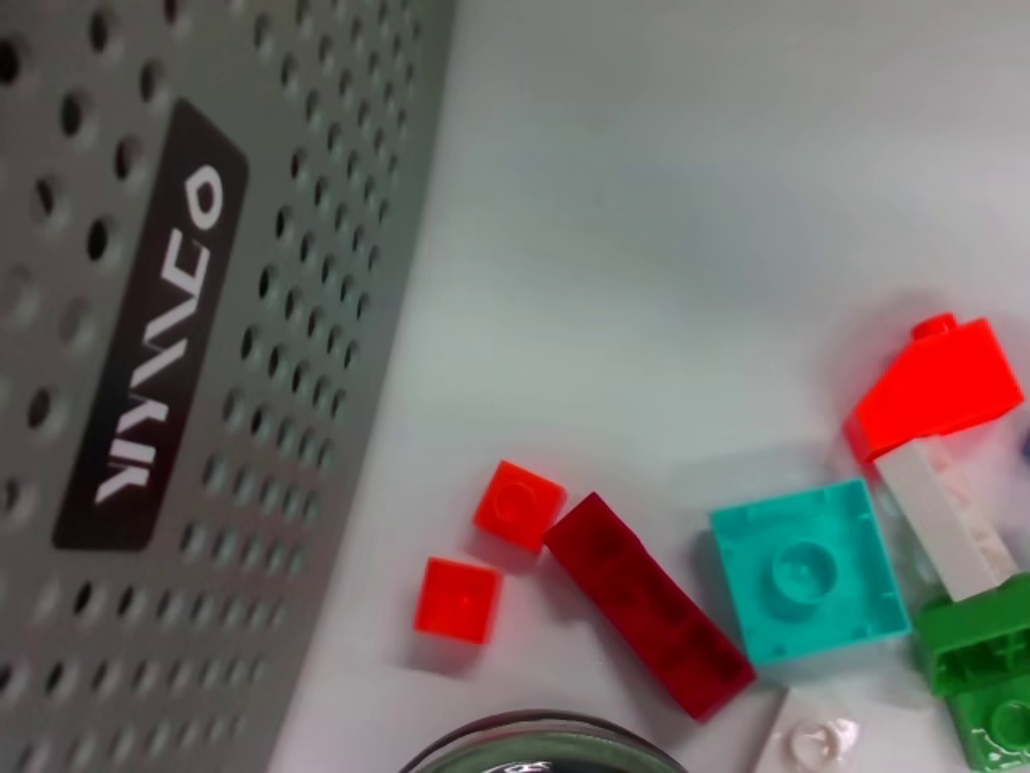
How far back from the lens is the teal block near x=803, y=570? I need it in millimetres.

199 mm

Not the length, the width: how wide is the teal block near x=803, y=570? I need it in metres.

0.031 m

